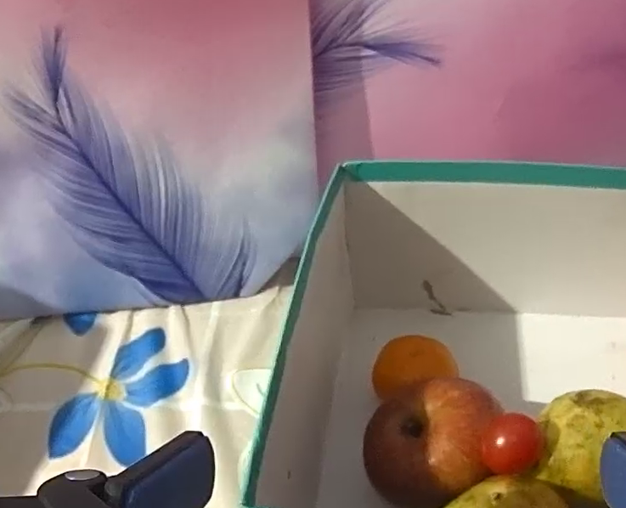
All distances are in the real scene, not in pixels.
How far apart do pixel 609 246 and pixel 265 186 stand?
20.6cm

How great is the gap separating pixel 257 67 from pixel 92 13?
9.9 cm

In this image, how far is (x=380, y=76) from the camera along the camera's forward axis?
14.05 inches

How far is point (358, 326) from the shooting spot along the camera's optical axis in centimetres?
38.7

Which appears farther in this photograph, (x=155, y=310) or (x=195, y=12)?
(x=155, y=310)

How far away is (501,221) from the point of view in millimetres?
340

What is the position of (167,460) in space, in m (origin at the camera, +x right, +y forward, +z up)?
(-0.028, 0.114, -0.038)

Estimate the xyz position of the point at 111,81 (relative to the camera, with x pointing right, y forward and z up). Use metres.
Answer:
(-0.117, 0.341, 0.098)

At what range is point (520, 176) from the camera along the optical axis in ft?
1.05

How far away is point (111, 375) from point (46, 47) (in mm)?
200

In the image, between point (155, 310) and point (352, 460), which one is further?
point (155, 310)

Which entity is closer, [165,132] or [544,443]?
[544,443]

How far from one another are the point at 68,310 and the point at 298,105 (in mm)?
213

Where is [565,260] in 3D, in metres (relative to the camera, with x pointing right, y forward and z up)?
(0.145, 0.347, -0.003)

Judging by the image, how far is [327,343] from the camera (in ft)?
1.07

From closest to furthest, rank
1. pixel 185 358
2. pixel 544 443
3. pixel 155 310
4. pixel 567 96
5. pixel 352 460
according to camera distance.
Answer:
1. pixel 544 443
2. pixel 352 460
3. pixel 567 96
4. pixel 185 358
5. pixel 155 310

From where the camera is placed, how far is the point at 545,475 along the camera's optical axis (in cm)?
24.1

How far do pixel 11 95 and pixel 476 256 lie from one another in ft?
0.96

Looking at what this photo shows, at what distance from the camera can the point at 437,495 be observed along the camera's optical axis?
24.9 cm

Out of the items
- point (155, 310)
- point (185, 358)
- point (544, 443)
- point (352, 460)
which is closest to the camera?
point (544, 443)

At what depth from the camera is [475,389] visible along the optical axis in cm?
27.3

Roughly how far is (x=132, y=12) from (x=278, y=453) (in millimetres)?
239

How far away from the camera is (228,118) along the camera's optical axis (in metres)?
0.36
